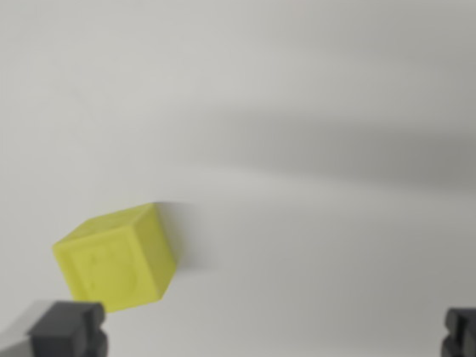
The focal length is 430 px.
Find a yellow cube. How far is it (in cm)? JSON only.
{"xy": [116, 258], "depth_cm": 27.2}
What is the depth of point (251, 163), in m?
0.31
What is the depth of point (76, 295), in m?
0.28
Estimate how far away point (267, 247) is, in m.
0.33
